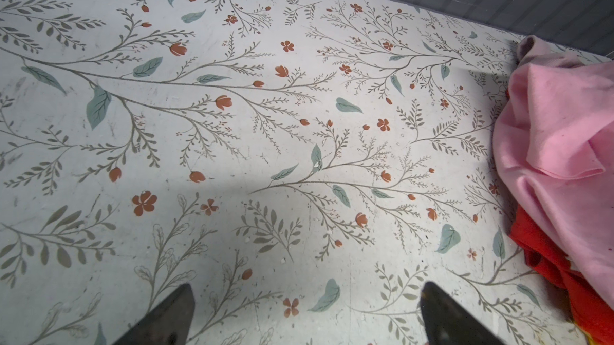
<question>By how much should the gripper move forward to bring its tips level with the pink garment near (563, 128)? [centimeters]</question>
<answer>15.3 cm or so.</answer>
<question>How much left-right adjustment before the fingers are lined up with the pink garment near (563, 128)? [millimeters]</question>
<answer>About 256 mm to the right, I think.</answer>
